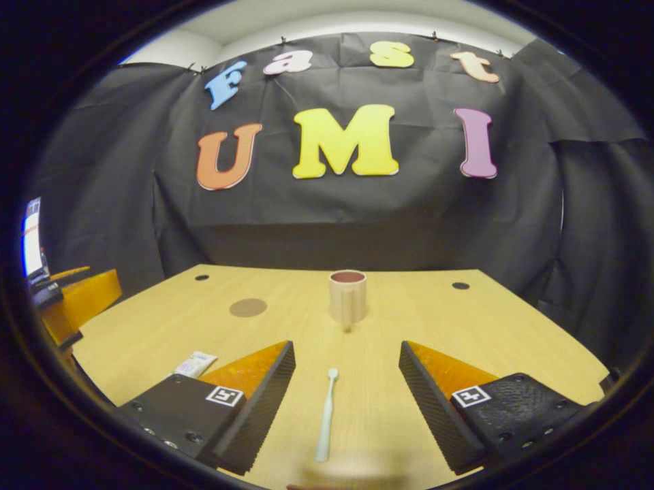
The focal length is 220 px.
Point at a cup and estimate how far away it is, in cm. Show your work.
Pixel: (344, 290)
Opposite edges: (330, 299), (366, 299)
Size in the image = 366 - 330 = 36 px
True size ≈ 6.9 cm
Depth = focal length × true size / size in the image = 220 × 6.9 / 36 = 42.2 cm
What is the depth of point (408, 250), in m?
0.713
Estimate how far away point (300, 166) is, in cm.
68.7
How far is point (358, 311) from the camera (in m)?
0.409
